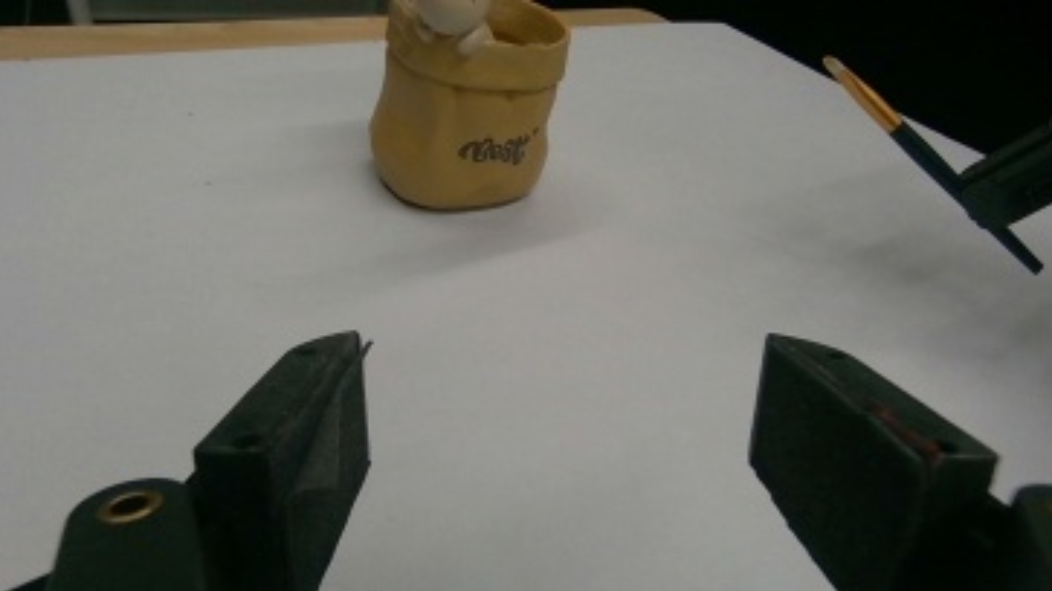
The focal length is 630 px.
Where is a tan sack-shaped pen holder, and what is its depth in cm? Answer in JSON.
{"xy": [465, 105], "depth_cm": 25.9}
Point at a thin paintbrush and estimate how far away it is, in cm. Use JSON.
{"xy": [896, 126], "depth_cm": 27.2}
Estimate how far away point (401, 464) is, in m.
0.193
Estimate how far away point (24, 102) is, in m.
0.296
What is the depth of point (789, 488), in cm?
9.0
